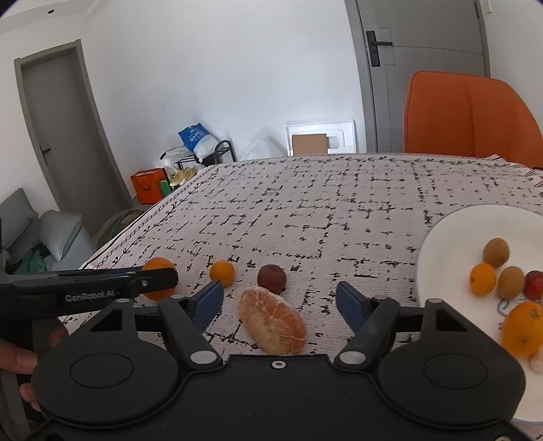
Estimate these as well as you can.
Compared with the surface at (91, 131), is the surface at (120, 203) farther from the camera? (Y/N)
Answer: Y
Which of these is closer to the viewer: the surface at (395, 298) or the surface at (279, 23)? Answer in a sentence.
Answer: In the depth comparison of the surface at (395, 298) and the surface at (279, 23), the closer one is the surface at (395, 298).
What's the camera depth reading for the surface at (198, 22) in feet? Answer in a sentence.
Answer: The z-distance from the camera to the surface at (198, 22) is 4.5 ft.
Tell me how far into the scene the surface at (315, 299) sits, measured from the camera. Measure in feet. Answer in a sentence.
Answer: The depth of the surface at (315, 299) is 0.7 ft.
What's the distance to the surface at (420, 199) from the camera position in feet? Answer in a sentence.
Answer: Relative to the camera, the surface at (420, 199) sits at a depth of 0.9 ft.
